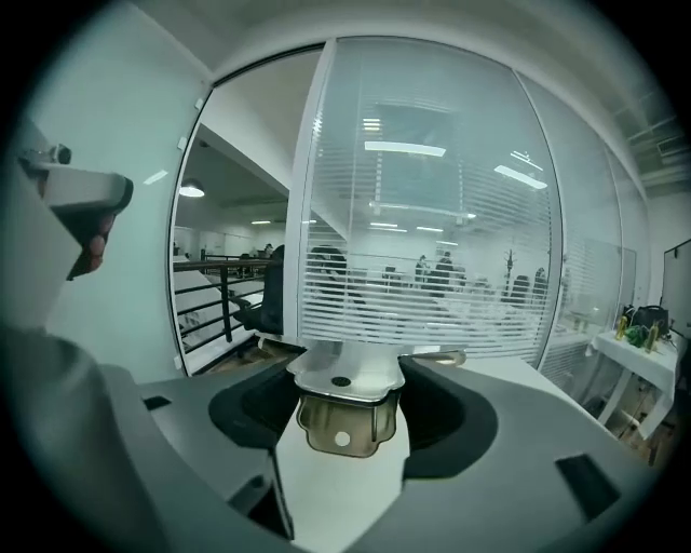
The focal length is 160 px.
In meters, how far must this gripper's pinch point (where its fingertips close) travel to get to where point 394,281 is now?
0.453

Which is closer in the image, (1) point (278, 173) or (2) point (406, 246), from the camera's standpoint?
(2) point (406, 246)

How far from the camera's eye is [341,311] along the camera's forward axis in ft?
1.830

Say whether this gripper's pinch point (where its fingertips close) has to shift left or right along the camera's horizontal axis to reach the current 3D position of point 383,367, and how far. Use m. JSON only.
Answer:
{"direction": "right", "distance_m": 0.026}

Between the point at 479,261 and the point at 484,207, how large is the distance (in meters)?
0.193

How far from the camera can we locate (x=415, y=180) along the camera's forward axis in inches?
19.05

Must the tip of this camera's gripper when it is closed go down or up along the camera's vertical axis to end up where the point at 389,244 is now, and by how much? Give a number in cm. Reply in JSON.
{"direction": "up", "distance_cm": 16.3}

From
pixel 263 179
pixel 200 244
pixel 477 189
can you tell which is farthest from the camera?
pixel 200 244

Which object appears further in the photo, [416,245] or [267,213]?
[267,213]

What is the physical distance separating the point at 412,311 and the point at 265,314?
1304 millimetres

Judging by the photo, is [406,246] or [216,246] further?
[216,246]

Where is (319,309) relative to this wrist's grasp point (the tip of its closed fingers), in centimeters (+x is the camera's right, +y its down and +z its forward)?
(-9.5, 5.8, 46.3)

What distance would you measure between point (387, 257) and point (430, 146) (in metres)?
0.445

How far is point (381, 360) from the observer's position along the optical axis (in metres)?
0.088

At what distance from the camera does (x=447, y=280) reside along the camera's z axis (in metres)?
0.497

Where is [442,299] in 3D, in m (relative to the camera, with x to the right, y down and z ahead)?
(0.318, 0.073, 0.504)

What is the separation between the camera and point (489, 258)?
0.463 meters

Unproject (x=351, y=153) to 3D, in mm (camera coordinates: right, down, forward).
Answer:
(13, -445, 502)

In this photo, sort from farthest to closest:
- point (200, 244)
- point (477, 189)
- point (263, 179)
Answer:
point (200, 244) > point (263, 179) > point (477, 189)

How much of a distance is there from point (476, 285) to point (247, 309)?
172.0 centimetres

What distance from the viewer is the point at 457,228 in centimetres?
47.7

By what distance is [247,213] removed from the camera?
20.446 ft

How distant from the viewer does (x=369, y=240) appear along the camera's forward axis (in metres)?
0.530

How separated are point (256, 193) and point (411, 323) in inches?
260.19

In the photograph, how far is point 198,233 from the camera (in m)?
4.930

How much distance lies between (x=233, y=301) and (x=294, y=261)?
1.289m

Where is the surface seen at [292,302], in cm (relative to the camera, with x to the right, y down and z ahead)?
(-19.5, 8.7, 55.2)
